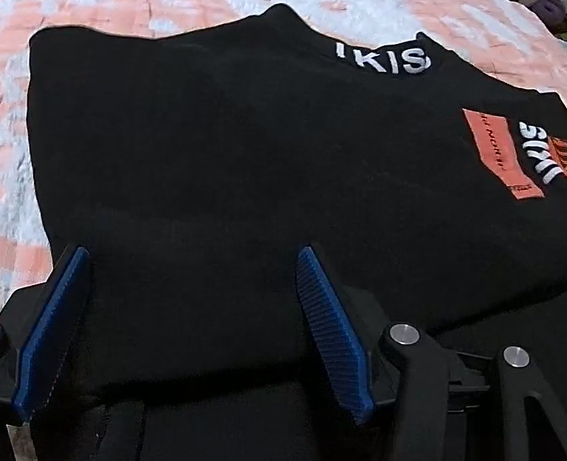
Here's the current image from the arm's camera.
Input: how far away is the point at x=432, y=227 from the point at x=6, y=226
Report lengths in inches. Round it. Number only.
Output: 7
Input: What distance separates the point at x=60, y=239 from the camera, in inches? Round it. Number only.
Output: 5
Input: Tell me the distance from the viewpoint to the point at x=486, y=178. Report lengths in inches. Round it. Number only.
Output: 8
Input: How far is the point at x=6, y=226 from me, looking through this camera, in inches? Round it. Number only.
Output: 5
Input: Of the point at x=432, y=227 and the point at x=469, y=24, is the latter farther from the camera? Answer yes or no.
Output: Yes.
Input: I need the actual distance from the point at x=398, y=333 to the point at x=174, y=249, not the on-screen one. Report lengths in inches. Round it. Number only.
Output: 3
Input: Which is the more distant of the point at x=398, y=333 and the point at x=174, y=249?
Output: point at x=174, y=249
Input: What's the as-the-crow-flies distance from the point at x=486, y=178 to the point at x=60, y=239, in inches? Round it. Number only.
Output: 8
